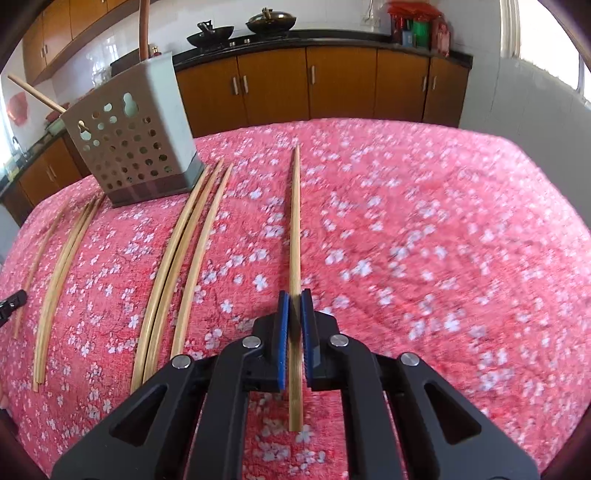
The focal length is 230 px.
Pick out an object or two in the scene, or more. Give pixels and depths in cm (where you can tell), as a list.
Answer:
- utensil holder (137,148): 16.5 cm
- single chopstick (296,229): 16.0 cm
- loose chopsticks (177,266): 14.9 cm
- thinner group (59,273)

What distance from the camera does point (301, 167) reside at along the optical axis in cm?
22.3

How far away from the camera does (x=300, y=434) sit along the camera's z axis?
8.1 cm

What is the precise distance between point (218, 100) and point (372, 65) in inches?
35.73

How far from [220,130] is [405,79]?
3.894 ft

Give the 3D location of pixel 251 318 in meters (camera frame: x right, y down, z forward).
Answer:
(-0.025, 0.045, 0.124)

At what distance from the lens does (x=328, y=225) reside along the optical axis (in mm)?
168

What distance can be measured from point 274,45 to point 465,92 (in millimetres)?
1320

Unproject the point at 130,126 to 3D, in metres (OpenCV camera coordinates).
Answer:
(-0.147, -0.102, 0.145)

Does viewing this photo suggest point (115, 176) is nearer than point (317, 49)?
Yes

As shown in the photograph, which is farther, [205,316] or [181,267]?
[181,267]

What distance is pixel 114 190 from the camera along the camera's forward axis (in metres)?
0.197

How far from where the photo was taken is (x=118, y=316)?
12.3 centimetres

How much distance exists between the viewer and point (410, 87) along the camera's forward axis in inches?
41.33

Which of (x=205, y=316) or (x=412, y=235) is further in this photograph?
(x=412, y=235)

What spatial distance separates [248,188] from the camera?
0.205 meters

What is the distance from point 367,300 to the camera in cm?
12.6

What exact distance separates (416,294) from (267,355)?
9.9 cm
